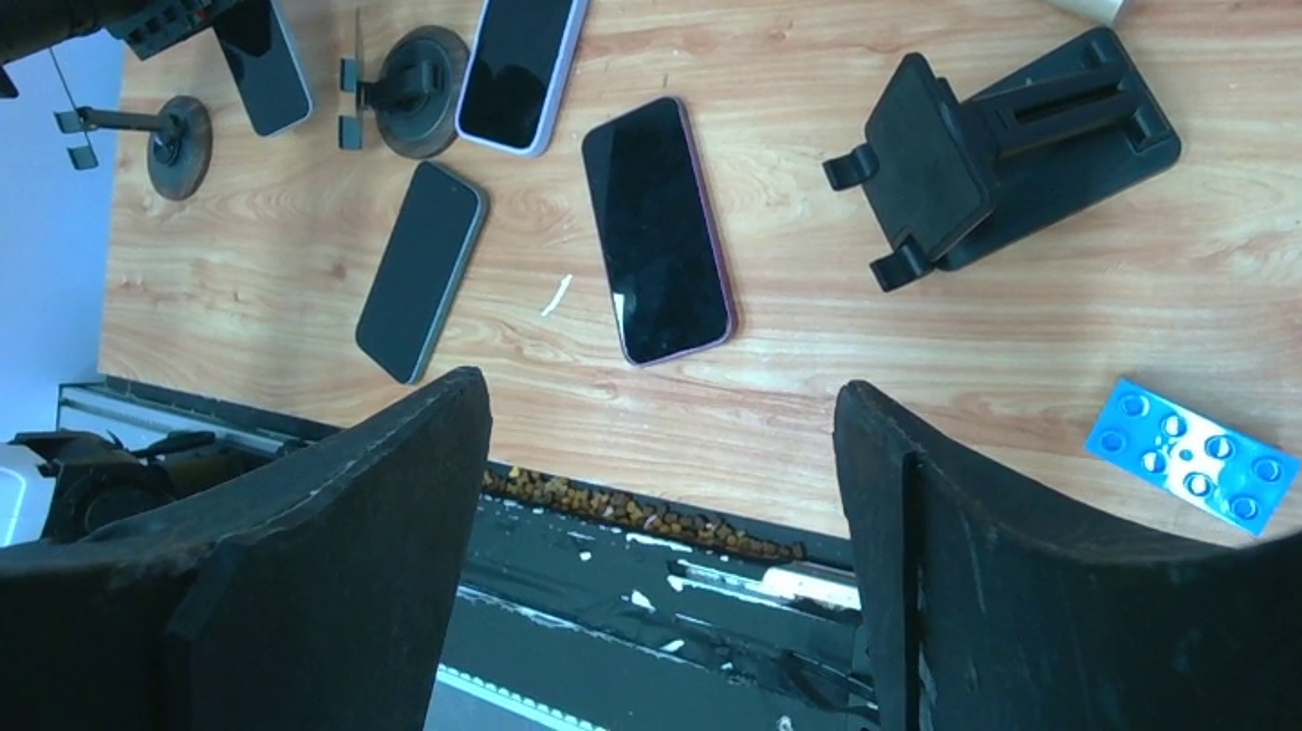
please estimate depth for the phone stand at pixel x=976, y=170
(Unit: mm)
It's roughly 275 millimeters from the lens.

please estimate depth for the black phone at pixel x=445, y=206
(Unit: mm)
It's roughly 521 millimeters from the lens.

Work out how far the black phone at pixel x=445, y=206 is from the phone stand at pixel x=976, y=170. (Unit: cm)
Around 36.3 centimeters.

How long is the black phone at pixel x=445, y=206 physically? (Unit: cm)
close to 14.6 centimeters

